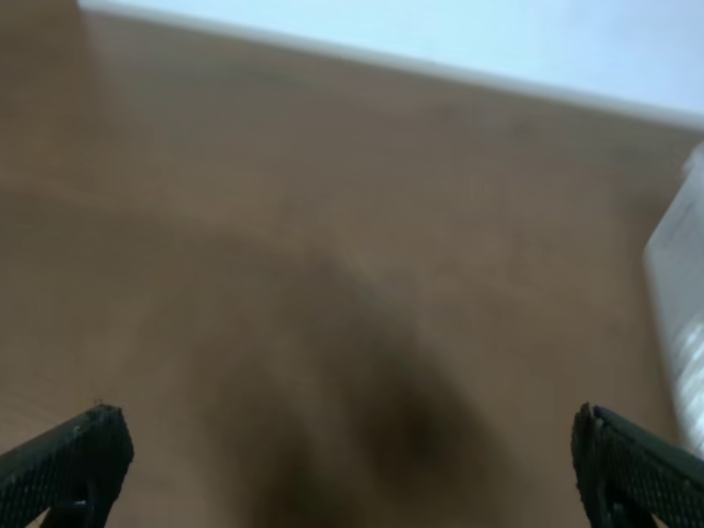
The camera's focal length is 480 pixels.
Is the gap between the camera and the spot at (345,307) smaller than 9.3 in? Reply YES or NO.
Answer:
NO
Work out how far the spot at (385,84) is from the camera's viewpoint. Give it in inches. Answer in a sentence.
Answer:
It's about 21.8 in away.
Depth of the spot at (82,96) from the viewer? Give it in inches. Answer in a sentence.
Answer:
I'd say 19.4 in.
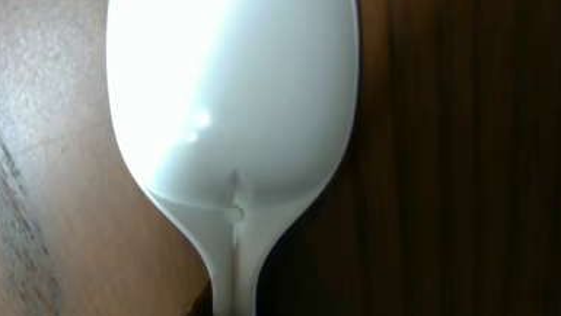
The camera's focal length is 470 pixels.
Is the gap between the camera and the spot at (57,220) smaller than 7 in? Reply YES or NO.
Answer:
YES
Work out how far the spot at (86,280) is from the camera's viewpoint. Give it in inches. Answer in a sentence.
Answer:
It's about 3.4 in away.
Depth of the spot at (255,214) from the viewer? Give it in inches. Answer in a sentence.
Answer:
I'd say 3.3 in.
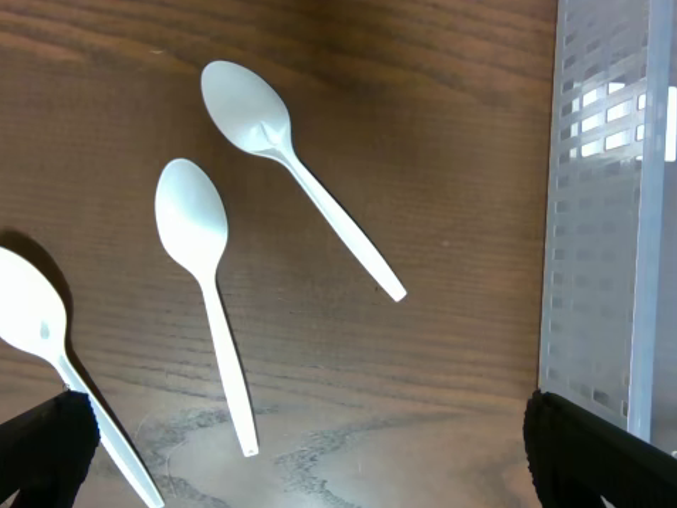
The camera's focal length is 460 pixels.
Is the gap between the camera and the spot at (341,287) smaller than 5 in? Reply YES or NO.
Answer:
NO
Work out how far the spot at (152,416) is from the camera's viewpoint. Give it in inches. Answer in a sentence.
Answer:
It's about 9.7 in away.
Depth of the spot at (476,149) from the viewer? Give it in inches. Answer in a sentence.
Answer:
I'd say 10.8 in.
